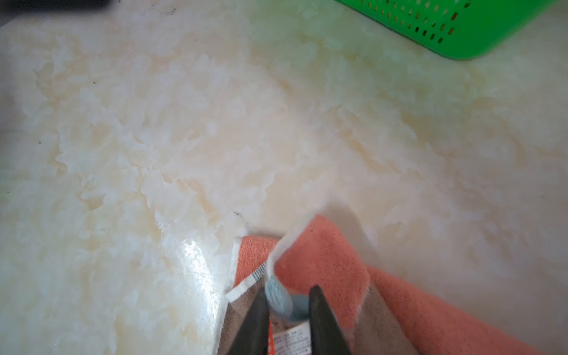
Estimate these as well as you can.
Query: How far into the scene is pixel (501, 324), counting from the camera (mm)? Leave out the unit.
Result: 138
Query: Quick sanity check: pixel (310, 69) more than 110 millimetres out from the camera? Return a boolean.
Result: True
Query: Pixel (140, 220) — depth (mm)? Leave out the unit.
Result: 198
Query: How far from pixel (51, 165) is pixel (310, 69) (mm)? Leave out the unit.
Result: 294
Query: I'm trying to figure out if pixel (156, 328) or pixel (51, 165) is closer to the camera. Which?
Result: pixel (156, 328)
Query: What's the distance from my viewpoint to pixel (50, 353) (mm)? Leave out the unit.
Result: 178
